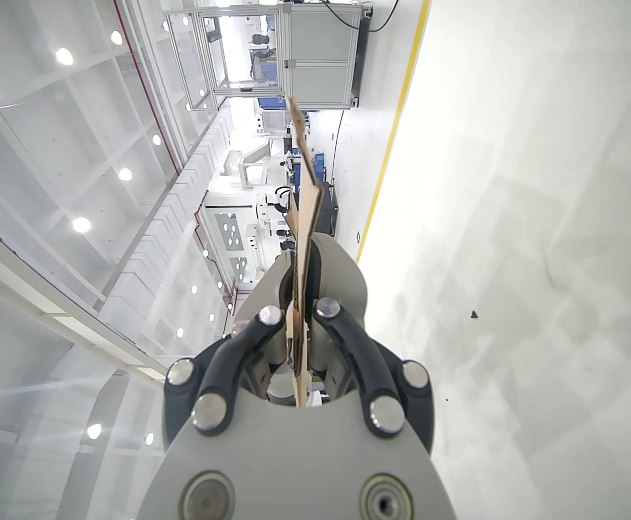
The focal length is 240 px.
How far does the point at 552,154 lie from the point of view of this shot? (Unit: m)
0.14 meters

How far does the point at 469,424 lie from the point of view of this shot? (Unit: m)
0.22 meters

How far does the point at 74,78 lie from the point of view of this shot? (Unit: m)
3.53 meters

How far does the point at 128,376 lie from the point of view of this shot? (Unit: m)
4.22 meters

